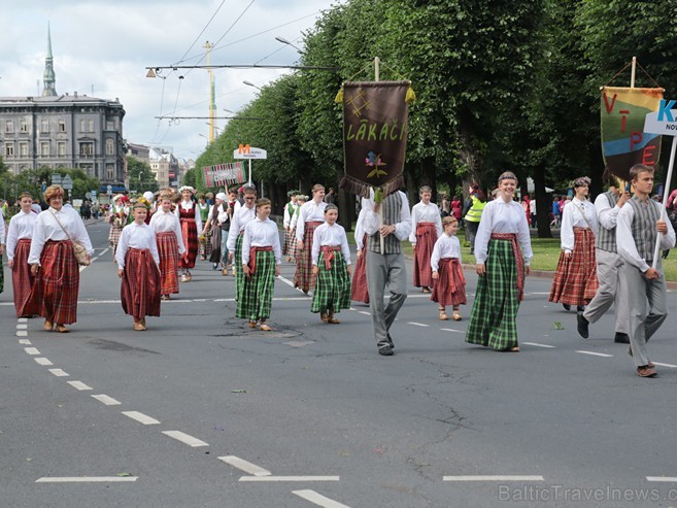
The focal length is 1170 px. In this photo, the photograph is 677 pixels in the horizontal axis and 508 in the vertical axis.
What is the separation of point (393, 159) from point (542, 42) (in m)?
24.5

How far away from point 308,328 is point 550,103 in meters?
28.2

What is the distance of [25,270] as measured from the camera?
16.8 m

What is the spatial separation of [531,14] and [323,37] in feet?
71.7

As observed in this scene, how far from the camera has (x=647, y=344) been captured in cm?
1245

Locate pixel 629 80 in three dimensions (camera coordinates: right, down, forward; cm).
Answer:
(901, -537, 3636)

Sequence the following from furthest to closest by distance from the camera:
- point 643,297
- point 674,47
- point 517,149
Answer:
1. point 517,149
2. point 674,47
3. point 643,297

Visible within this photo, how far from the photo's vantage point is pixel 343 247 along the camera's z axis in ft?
52.2

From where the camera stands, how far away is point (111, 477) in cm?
642

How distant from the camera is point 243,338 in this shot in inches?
534

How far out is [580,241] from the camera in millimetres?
15684

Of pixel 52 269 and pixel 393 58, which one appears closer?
pixel 52 269

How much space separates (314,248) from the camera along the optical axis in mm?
15605

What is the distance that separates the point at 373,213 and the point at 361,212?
41cm

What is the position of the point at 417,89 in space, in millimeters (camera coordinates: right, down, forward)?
(2436, -5062, 36043)

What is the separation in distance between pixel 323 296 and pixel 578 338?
3.70 meters

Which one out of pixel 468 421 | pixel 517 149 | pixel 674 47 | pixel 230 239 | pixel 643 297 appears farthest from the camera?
pixel 517 149

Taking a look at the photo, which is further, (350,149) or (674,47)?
(674,47)

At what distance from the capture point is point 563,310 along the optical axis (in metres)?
16.7

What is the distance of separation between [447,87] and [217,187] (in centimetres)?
3928

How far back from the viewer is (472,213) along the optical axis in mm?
29723

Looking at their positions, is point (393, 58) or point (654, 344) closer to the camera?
point (654, 344)

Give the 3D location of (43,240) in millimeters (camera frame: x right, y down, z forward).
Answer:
(-3601, -164, 14382)
